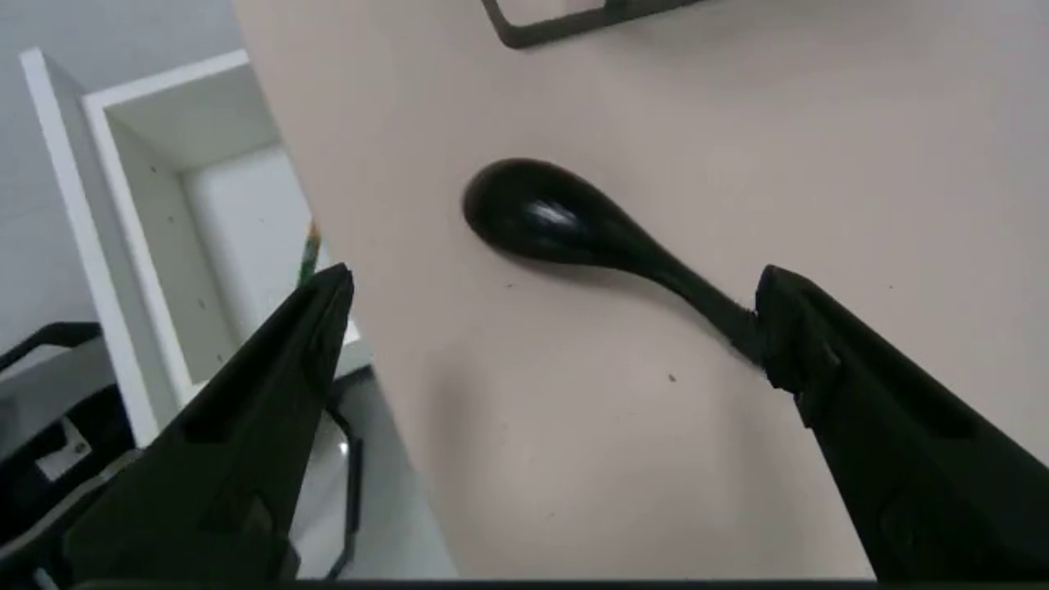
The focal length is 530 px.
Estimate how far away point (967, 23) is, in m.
0.261
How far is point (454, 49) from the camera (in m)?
0.231
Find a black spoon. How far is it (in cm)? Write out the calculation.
Location: (541, 213)
Opposite edges: (471, 182), (729, 297)
Apparent size = √((729 - 471)² + (297 - 182)²) = 282 px
True size ≈ 10.7 cm
Depth = focal length · true size / apparent size = 530 · 10.7 / 282 = 20.1 cm
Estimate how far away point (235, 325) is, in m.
0.585
